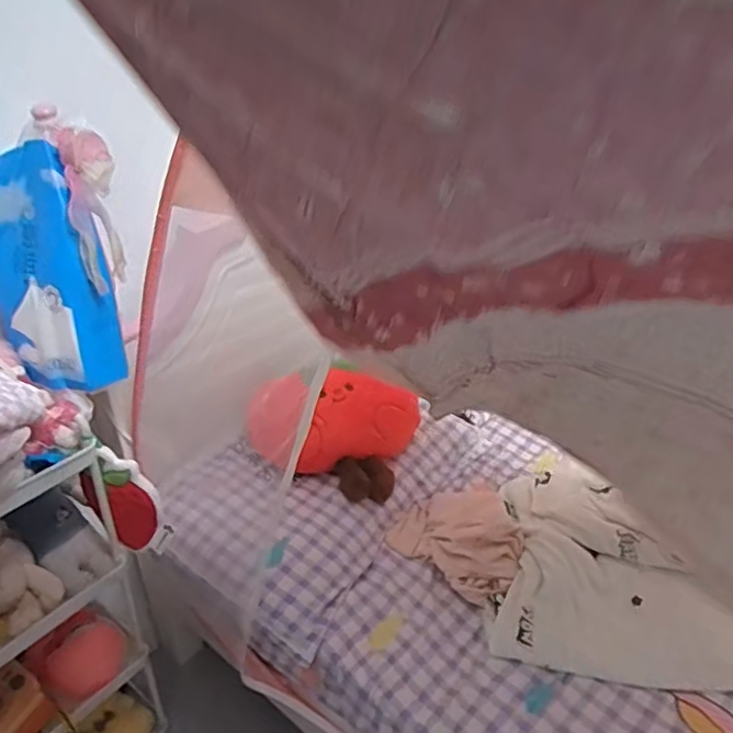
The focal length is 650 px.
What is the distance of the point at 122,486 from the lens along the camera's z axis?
1004 mm

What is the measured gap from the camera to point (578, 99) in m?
0.376

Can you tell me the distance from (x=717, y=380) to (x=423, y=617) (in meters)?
0.617

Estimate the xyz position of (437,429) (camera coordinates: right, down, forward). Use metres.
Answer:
(0.156, 0.143, 1.472)

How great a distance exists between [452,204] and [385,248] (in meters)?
0.087

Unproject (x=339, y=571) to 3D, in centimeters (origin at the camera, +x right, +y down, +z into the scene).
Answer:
(-5.0, 37.3, 117.0)

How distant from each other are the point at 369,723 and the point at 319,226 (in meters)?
0.859

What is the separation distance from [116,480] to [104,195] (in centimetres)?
45.2

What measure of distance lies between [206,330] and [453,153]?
37.17 inches

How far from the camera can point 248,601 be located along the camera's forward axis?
1.078 meters

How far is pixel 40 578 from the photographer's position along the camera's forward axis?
3.398ft

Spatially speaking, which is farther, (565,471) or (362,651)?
(565,471)

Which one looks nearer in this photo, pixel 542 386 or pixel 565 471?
pixel 542 386

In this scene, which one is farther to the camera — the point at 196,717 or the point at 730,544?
the point at 196,717

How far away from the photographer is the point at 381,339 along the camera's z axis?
2.306 feet

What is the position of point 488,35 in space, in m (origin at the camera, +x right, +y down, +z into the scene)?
(0.061, -0.168, 0.346)

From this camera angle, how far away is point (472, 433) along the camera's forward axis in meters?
1.516

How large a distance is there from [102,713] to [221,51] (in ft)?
4.605

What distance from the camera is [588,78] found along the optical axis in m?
0.360

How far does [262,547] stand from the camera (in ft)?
3.760

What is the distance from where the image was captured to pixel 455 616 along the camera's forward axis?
112.5 cm

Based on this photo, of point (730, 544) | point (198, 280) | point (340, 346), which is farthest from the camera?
point (198, 280)

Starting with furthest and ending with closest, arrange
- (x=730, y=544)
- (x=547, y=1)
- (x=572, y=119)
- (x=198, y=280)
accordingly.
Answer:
(x=198, y=280), (x=730, y=544), (x=572, y=119), (x=547, y=1)
